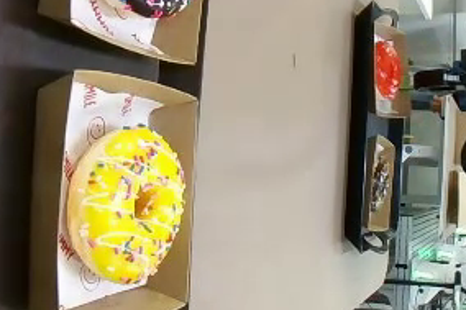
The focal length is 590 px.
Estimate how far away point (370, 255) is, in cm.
102.2
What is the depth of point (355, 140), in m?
0.88
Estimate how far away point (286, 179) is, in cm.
65.2
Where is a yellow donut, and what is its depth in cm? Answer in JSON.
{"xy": [127, 184], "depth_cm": 32.3}
